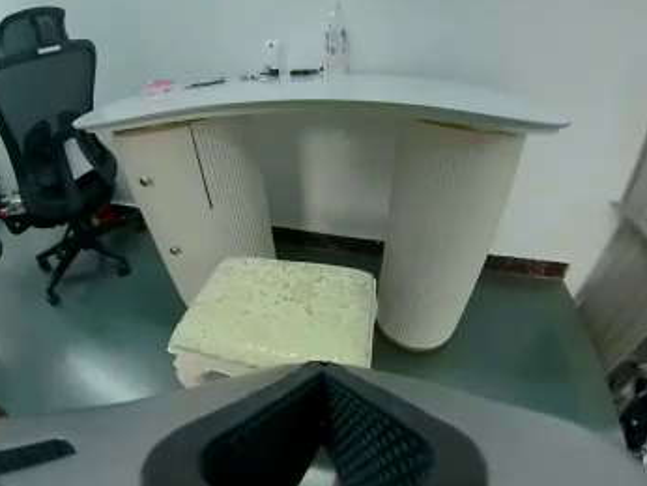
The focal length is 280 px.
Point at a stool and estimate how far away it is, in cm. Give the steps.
Position in the image: (258, 314)
Opposite edges: (177, 326), (374, 303)
Size in the image = sqrt((374 - 177)**2 + (326 - 303)**2) = 198 px
Actual size ~ 36.1 cm
Depth = focal length * actual size / size in the image = 280 * 36.1 / 198 = 51.1 cm
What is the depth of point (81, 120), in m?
0.54
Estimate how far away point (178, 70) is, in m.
0.94
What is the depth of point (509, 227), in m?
1.02
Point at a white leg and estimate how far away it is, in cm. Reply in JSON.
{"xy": [455, 174], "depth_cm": 51.8}
